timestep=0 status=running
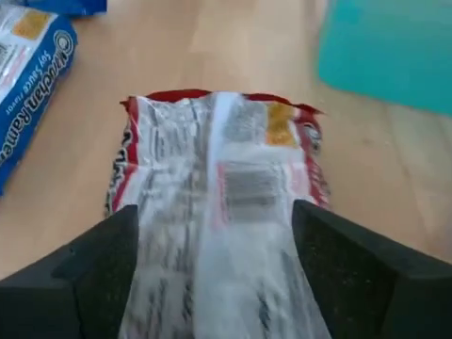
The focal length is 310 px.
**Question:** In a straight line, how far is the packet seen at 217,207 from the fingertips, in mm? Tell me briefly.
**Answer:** About 22 mm from the packet seen at 217,207.

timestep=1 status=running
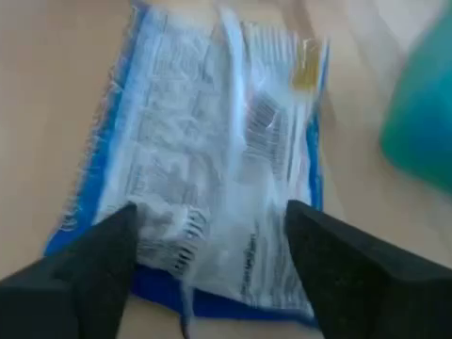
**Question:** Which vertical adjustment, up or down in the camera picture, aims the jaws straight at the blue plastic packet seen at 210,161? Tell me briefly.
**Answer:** Needs to go up.

